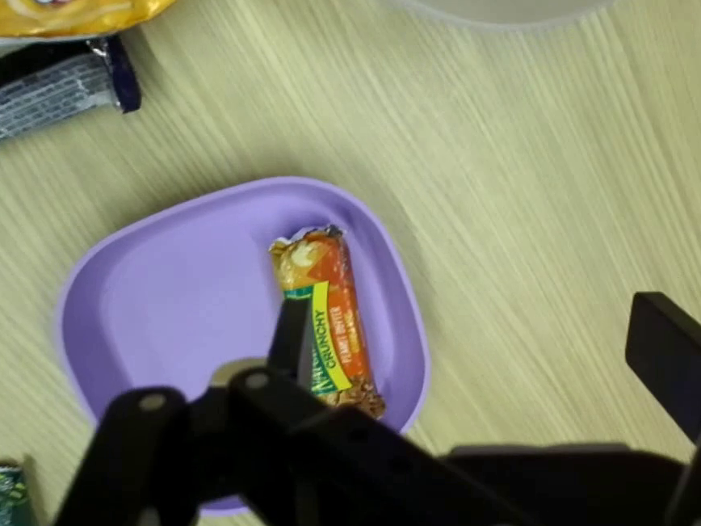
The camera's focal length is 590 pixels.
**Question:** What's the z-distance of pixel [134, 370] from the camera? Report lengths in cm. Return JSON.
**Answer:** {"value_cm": 35}

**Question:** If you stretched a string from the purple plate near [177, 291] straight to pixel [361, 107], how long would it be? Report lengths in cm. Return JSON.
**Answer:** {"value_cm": 15}

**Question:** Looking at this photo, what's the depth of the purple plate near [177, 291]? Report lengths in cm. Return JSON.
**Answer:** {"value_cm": 34}

